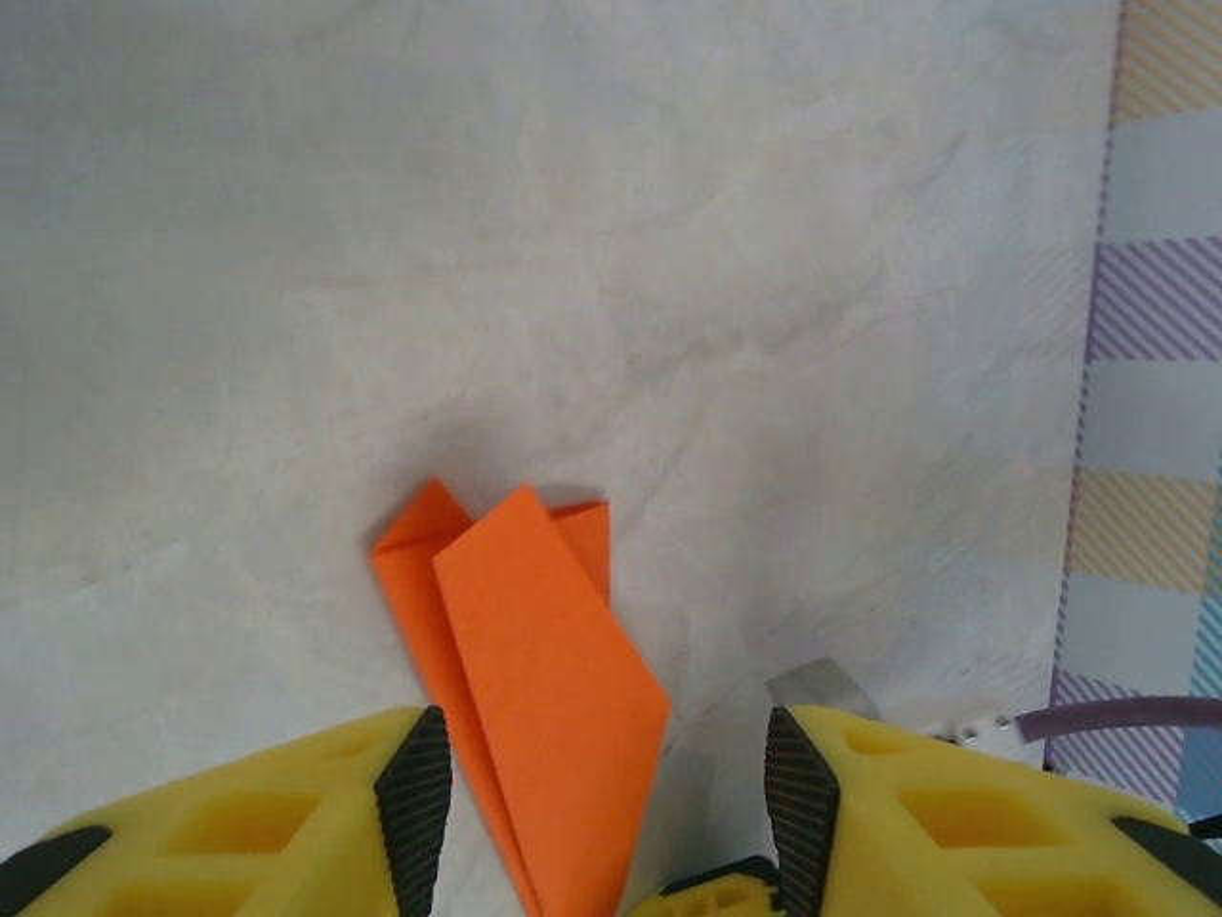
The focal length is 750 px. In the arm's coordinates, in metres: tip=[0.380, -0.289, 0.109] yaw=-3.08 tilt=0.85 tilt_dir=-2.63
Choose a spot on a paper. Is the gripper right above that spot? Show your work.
Paper: at (545, 669)
Going straight down, the gripper lands at: (301, 600)
Offset right in the picture ≈ 0.053 m
Offset up in the picture ≈ -0.027 m
Picture right, in the arm's axes = (cos(yaw), sin(yaw)) = (cos(-3.08), sin(-3.08)) = (-0.998, -0.062)
Picture up, in the arm's axes = (-sin(yaw), cos(yaw)) = (0.062, -0.998)
Move = offset right × picture right + offset up × picture up = 0.053 × (-0.998, -0.062) + (-0.027) × (0.062, -0.998) = (-0.055, 0.024) m
Goal = tip + move = (0.380, -0.289) + (-0.055, 0.024) = (0.325, -0.265) m
Distance to move = √((-0.055)² + 0.024²) = 0.060 m
Lined up (within 0.02 m)? 0.060 ≥ 0.02, so no
